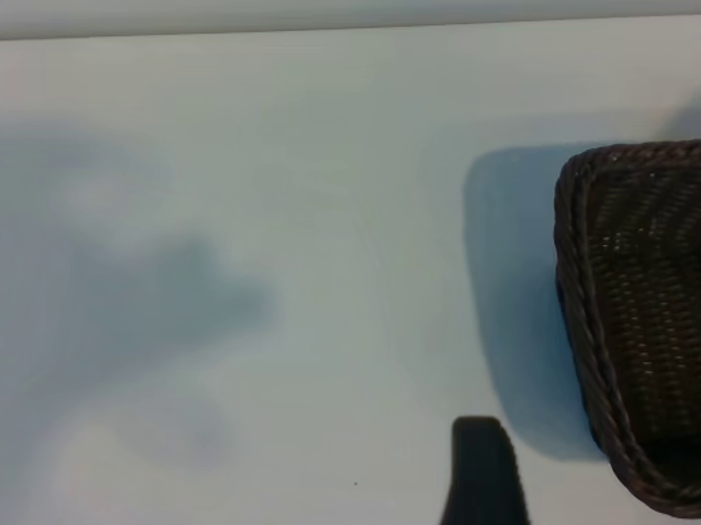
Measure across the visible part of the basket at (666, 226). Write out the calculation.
Real span ≈ 21.9 cm
Opposite edges: (666, 143), (666, 513)
Span in the image = 513 - 143 = 370 px
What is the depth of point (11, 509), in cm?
37.5
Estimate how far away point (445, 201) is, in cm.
49.4
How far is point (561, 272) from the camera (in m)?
0.423
